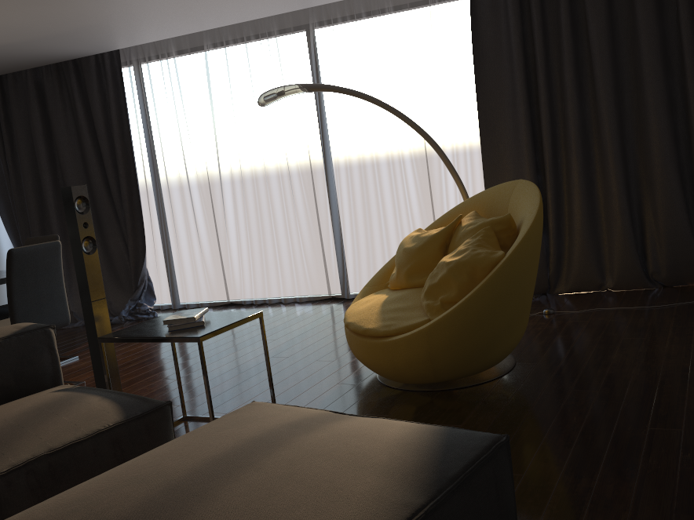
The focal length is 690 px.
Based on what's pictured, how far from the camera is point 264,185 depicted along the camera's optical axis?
21.5 feet

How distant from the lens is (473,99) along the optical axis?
5600mm

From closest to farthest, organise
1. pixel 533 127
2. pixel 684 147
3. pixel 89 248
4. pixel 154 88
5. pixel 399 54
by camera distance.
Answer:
1. pixel 89 248
2. pixel 684 147
3. pixel 533 127
4. pixel 399 54
5. pixel 154 88

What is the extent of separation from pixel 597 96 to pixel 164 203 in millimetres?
4230

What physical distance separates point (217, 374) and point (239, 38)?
3.33 metres

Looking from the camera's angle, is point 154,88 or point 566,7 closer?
point 566,7

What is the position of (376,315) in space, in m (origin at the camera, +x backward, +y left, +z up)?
(-3.65, -0.16, -0.29)

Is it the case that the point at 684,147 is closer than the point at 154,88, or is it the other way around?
the point at 684,147

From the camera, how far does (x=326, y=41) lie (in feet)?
19.7

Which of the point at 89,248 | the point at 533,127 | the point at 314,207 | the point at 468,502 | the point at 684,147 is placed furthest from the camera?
the point at 314,207

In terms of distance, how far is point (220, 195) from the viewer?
22.1 feet

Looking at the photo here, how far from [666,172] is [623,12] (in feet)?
3.94

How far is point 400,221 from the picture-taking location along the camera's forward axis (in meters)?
6.01

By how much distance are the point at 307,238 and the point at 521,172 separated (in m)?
2.16

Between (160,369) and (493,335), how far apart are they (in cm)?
254

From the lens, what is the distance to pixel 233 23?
19.0 feet

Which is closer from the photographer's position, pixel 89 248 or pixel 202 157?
pixel 89 248

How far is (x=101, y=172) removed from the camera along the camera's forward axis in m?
7.03

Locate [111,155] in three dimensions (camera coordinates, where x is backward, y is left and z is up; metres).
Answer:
(-6.93, 2.29, 1.02)

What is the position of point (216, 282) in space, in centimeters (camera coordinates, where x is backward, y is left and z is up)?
(-690, 127, -22)

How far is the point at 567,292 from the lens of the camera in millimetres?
5336

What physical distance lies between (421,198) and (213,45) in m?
2.46

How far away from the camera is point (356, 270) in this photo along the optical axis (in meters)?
6.29
